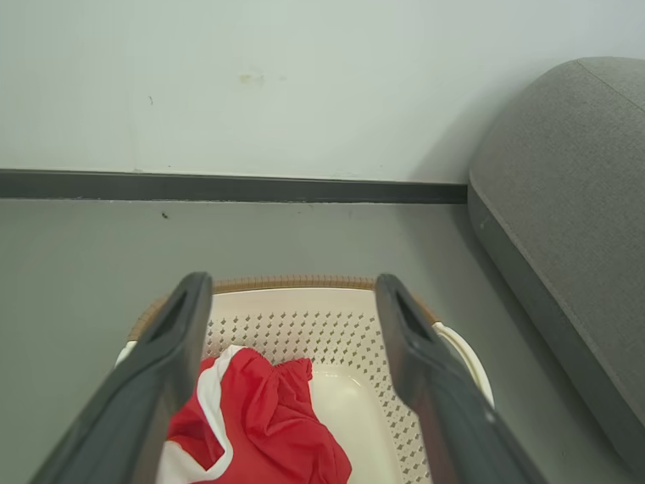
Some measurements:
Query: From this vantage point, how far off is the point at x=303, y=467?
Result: That's 374mm.
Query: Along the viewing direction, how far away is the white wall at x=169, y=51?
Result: That's 483mm.
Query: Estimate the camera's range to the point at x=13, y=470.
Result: Estimated at 335mm.
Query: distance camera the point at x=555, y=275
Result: It's about 528mm away.
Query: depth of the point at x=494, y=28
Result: About 570mm.
